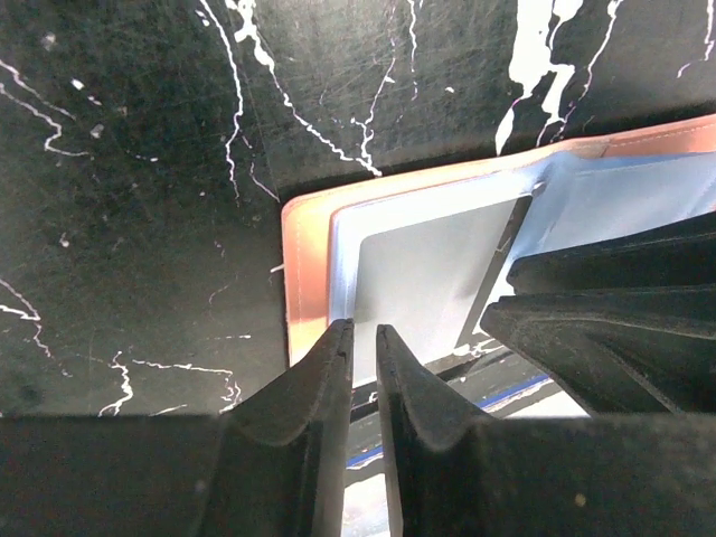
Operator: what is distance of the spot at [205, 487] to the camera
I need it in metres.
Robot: Around 0.034 metres.
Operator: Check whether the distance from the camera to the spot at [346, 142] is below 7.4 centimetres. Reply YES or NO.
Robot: NO
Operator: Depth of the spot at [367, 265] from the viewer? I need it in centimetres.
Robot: 14.0 centimetres, roughly.
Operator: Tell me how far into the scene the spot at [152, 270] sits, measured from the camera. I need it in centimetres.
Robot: Depth: 12.0 centimetres.
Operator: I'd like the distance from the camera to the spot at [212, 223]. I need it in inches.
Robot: Roughly 4.5 inches.
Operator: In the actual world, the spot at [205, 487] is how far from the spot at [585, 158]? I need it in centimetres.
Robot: ~14.6 centimetres
